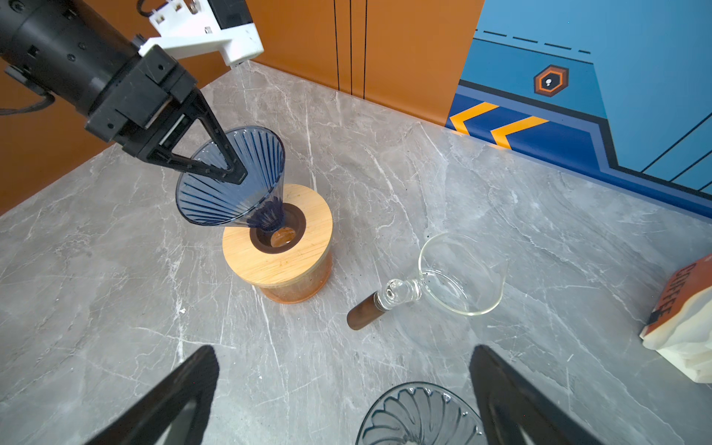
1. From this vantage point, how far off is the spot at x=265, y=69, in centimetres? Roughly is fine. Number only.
66
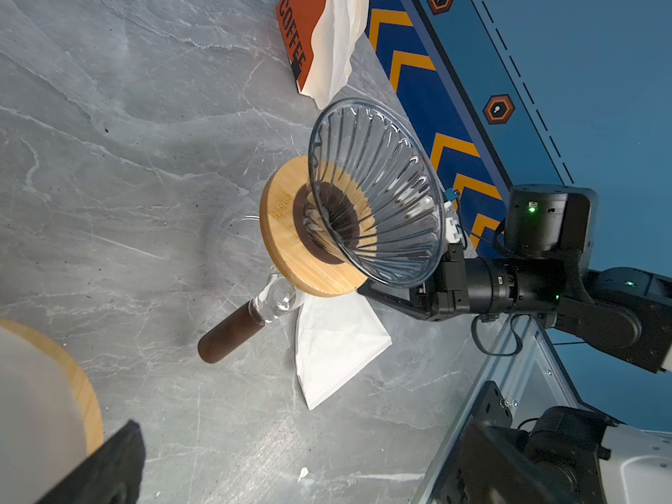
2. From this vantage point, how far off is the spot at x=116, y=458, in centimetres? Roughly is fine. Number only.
7
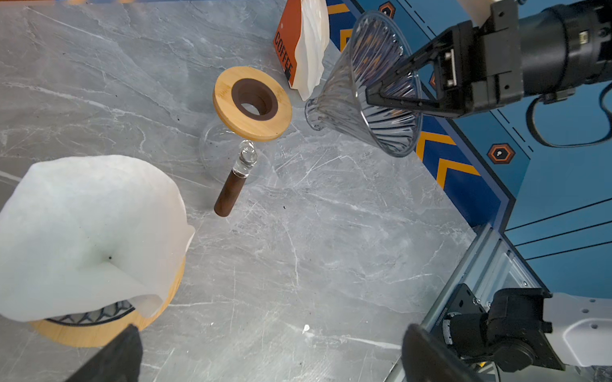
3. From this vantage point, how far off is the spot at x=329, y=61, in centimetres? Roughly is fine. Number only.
66
